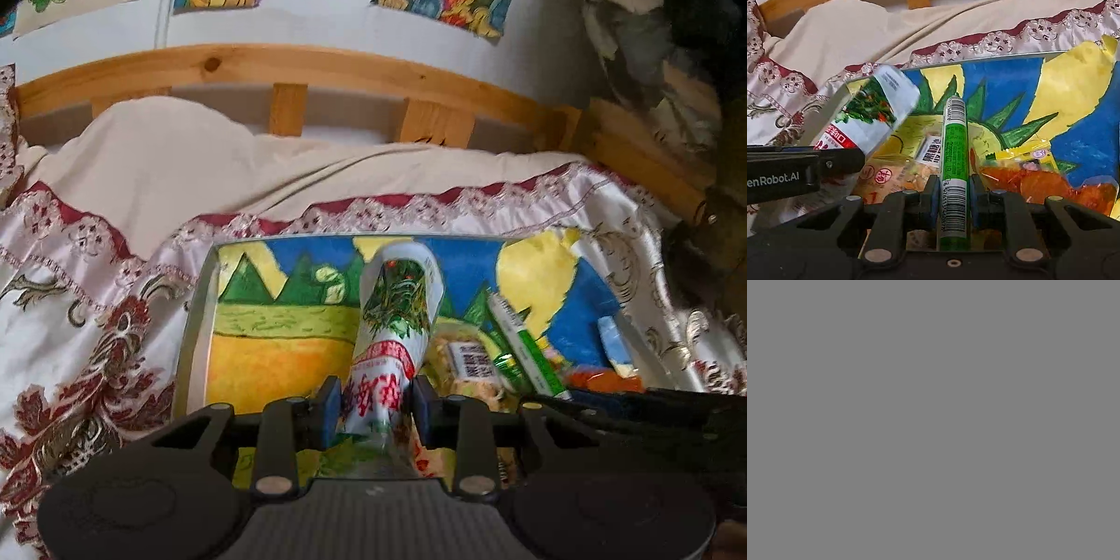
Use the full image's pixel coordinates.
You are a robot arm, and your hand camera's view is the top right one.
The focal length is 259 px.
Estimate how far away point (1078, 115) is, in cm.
23.6
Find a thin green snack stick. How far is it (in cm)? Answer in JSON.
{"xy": [956, 136], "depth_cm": 16.0}
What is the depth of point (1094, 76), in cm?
24.4
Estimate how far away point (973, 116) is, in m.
0.275
